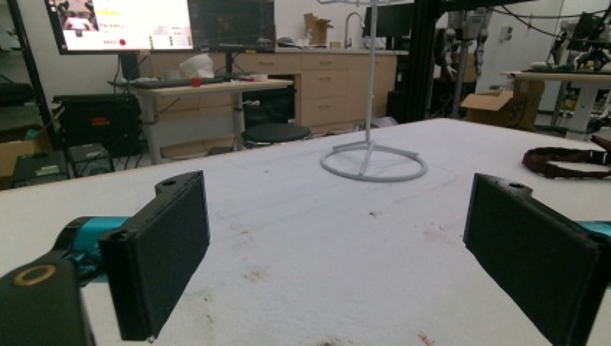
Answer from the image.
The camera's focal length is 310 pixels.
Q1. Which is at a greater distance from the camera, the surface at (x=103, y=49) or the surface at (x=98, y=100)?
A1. surface at (x=98, y=100)

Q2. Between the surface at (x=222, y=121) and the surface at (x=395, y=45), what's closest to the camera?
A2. surface at (x=222, y=121)

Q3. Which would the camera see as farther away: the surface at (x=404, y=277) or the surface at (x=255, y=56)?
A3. surface at (x=255, y=56)

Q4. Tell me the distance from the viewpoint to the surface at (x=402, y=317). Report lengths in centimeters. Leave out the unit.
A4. 18

